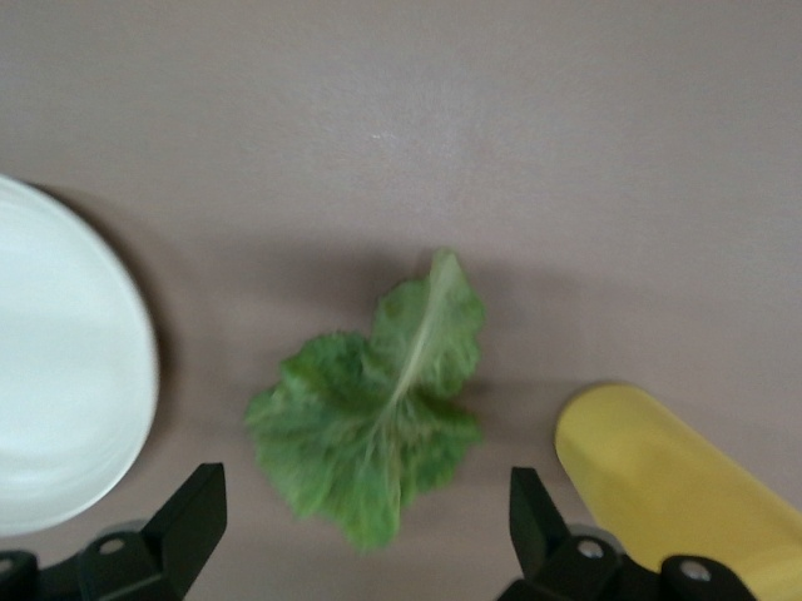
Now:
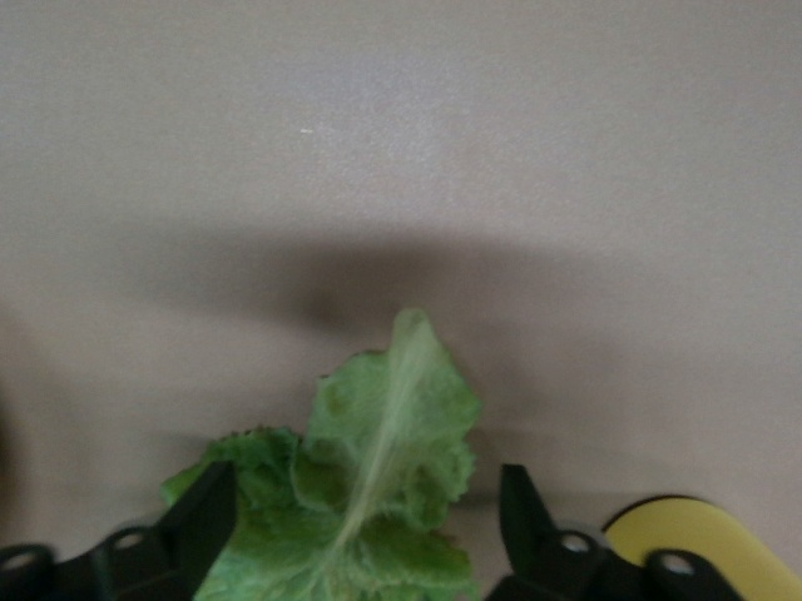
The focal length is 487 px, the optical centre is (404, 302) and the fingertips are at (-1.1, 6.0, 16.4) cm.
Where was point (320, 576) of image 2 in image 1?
[379, 425]
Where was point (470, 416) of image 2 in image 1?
[478, 318]
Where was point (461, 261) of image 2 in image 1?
[474, 223]
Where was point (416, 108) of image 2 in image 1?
[446, 123]
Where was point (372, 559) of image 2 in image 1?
[414, 412]
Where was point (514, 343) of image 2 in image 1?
[508, 277]
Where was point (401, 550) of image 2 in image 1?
[433, 407]
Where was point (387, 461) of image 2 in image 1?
[426, 345]
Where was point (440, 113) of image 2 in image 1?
[462, 126]
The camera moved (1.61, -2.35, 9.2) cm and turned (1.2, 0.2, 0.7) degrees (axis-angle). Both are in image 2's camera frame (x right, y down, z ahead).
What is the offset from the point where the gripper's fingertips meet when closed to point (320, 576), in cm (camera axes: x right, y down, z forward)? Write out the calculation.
Match in image 1: (379, 425)
Lens distortion: small
Without the rotation = (379, 425) rotated by (-1.2, -0.2, -0.7) degrees = (379, 436)
Disparity in y = 436 - 576 = -140 px
Pixels from centre = 436 - 302 = 134 px
Depth = (focal length × move down - pixels from centre × move ahead) / disparity = (487 × (-2.35) - 134 × 9.2) / (-140) = (-1144.45 - 1232.8) / (-140) = -2377.25 / (-140) = 17.0 cm
Right of the camera = (x - centre x) × depth / focal length = (320 - 404) × 17.0 / 487 = -2.9 cm
Down from the camera = (y - centre y) × depth / focal length = (576 - 302) × 17.0 / 487 = 9.6 cm
Offset = (right, down, depth) - fingertips = (-2.9, 9.6, 17.0) - (-1.1, 6.0, 16.4) = (-1.8, 3.6, 0.6) cm
Between the fingers? no
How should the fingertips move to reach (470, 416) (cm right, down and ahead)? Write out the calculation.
Match in image 1: (478, 318)
Lens distortion: small
Without the rotation = (478, 318) rotated by (-1.2, -0.2, -0.7) degrees = (477, 327)
Disparity in y = 327 - 416 = -89 px
Pixels from centre = 327 - 302 = 25 px
Depth = (focal length × move down - pixels from centre × move ahead) / disparity = (487 × (-2.35) - 25 × 9.2) / (-89) = (-1144.45 - 230) / (-89) = -1374.45 / (-89) = 15.4 cm
Right of the camera = (x - centre x) × depth / focal length = (470 - 404) × 15.4 / 487 = 2.1 cm
Down from the camera = (y - centre y) × depth / focal length = (416 - 302) × 15.4 / 487 = 3.6 cm
Offset = (right, down, depth) - fingertips = (2.1, 3.6, 15.4) - (-1.1, 6.0, 16.4) = (3.2, -2.4, -1.0) cm
Between the fingers? no
